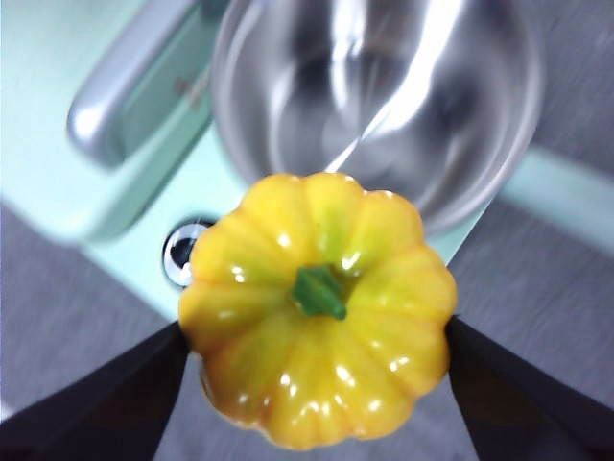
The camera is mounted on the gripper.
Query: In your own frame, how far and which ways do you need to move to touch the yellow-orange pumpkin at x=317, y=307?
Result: 0.0 in to the left, 0.7 in up and 0.6 in back in the gripper frame.
